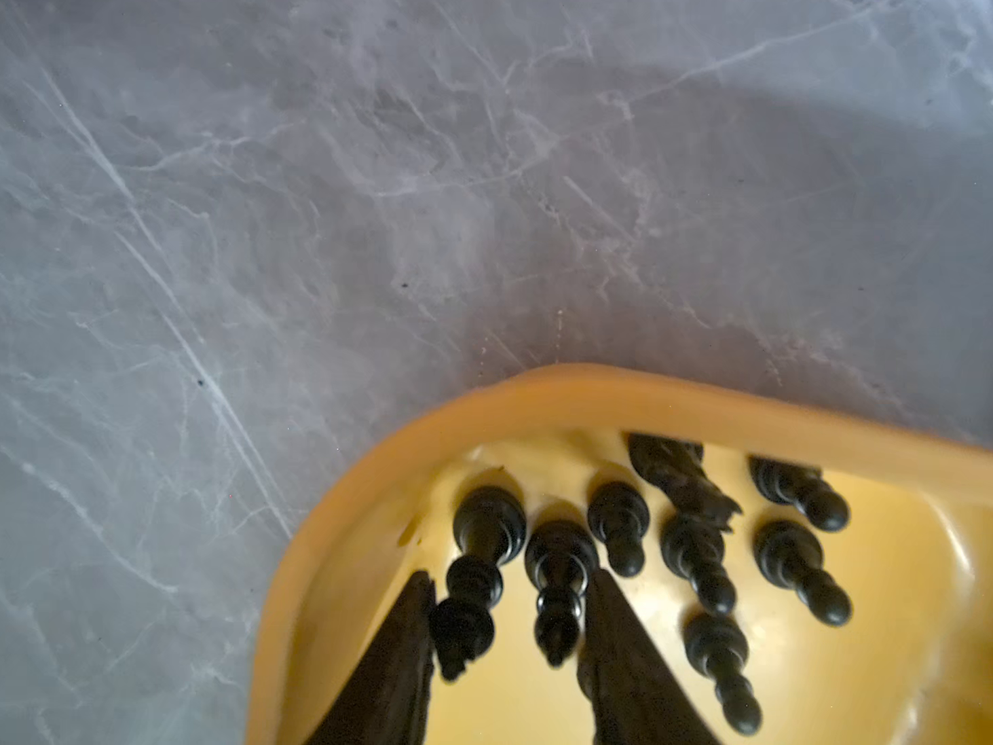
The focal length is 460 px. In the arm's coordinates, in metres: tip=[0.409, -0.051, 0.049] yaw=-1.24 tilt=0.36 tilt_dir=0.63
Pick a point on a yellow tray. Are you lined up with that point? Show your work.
Yellow tray: at (651, 396)
Going straight down, the gripper lands at: (511, 580)
Offset right in the picture ≈ 0.021 m
Offset up in the picture ≈ 0.049 m
Picture right, in the arm's axes = (cos(yaw), sin(yaw)) = (cos(-1.24), sin(-1.24)) = (0.325, -0.946)
Picture up, in the arm's axes = (-sin(yaw), cos(yaw)) = (0.946, 0.325)
Move = offset right × picture right + offset up × picture up = 0.021 × (0.325, -0.946) + 0.049 × (0.946, 0.325) = (0.053, -0.004) m
New position = tip + move = (0.409, -0.051) + (0.053, -0.004) = (0.462, -0.055) m
Distance to move = √(0.053² + (-0.004)²) = 0.053 m
Lined up (within 0.02 m)? 0.053 ≥ 0.02, so no
